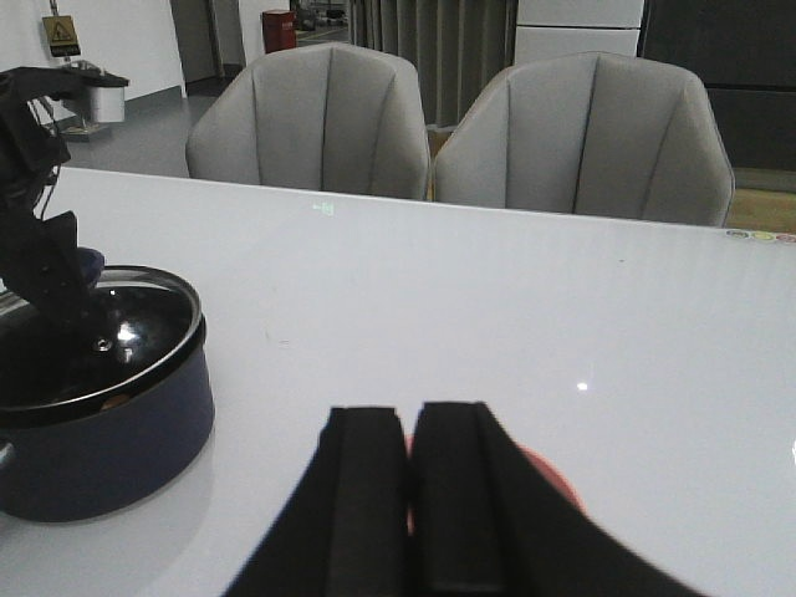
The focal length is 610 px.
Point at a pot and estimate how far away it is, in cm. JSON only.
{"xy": [106, 417], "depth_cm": 35.4}
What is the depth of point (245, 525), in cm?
38.5
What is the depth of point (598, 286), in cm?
63.8
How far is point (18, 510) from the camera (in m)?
0.38
